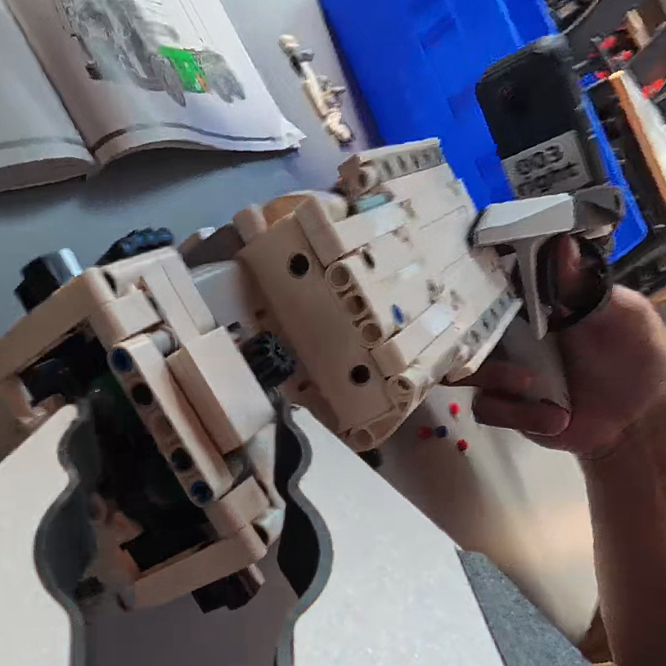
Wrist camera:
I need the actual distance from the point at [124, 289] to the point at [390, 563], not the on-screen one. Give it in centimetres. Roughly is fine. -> About 8 centimetres.
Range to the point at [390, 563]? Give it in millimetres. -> The depth is 91 millimetres.
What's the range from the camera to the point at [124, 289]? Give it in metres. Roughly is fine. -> Depth: 0.14 metres.
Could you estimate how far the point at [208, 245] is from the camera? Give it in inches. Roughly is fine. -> 7 inches or so.
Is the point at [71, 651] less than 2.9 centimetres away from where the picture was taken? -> no
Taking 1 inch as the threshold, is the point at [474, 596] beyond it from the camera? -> yes
